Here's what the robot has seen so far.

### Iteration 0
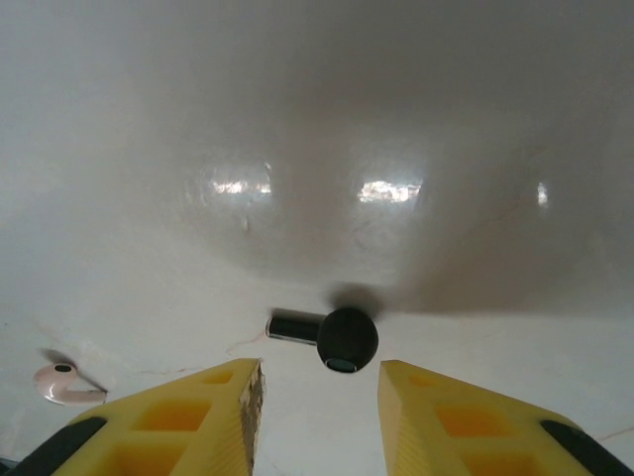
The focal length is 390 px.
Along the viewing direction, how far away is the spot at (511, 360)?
~10.3 centimetres
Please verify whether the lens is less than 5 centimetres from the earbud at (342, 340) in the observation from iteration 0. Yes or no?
No

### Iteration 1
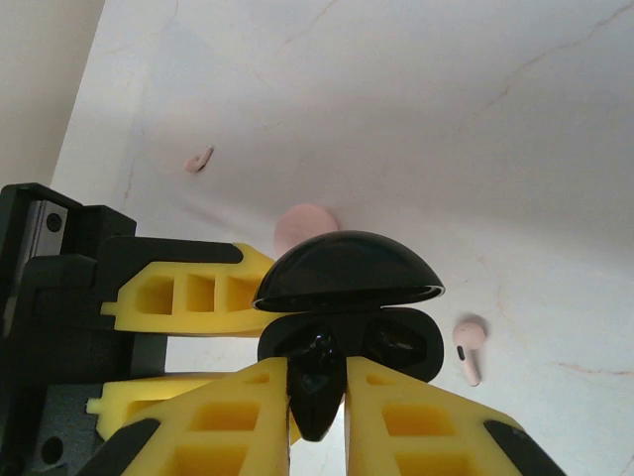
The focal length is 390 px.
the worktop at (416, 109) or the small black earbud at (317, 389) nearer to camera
The small black earbud
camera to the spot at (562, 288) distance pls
~19.4 centimetres
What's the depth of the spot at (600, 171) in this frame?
~19.1 centimetres

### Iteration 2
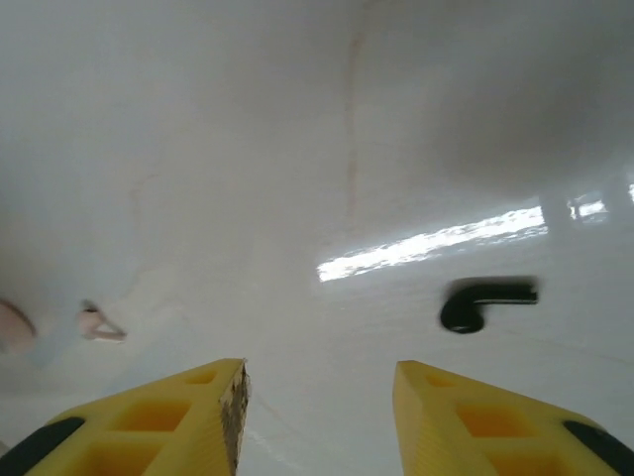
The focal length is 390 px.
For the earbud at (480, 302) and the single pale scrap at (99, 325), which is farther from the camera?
The single pale scrap
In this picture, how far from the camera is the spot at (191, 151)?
~15.0 centimetres

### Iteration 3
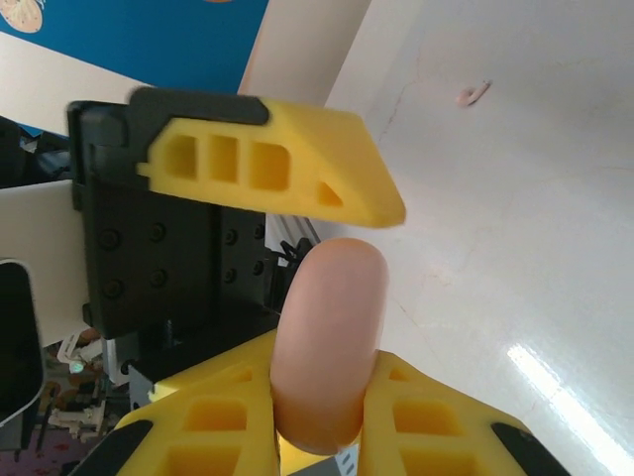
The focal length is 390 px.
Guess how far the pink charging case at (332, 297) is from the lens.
~7.5 centimetres
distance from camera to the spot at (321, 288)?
~7.6 centimetres
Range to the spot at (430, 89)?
~42.0 centimetres
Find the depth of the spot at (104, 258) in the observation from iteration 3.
~11.6 centimetres

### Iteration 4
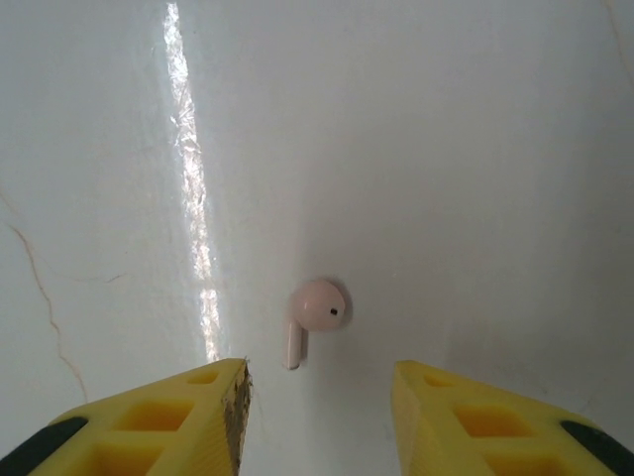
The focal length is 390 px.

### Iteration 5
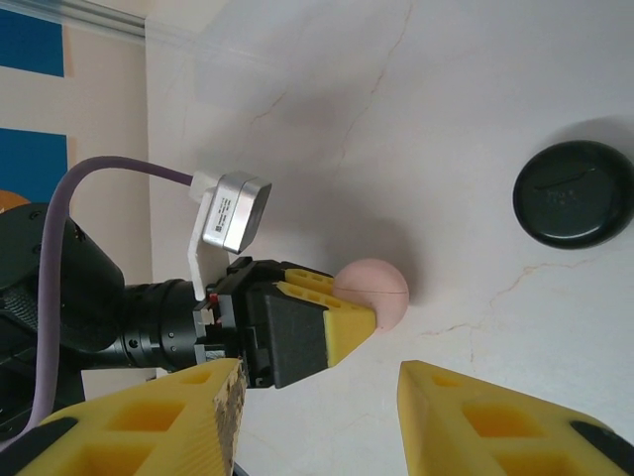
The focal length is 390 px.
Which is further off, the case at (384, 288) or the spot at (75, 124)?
The spot at (75, 124)
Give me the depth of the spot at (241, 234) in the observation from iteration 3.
~15.0 centimetres
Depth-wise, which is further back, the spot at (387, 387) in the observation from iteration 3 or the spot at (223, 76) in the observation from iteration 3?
The spot at (223, 76) in the observation from iteration 3
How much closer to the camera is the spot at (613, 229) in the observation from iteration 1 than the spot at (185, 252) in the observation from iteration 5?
41.1 centimetres
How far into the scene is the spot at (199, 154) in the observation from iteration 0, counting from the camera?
~8.2 centimetres
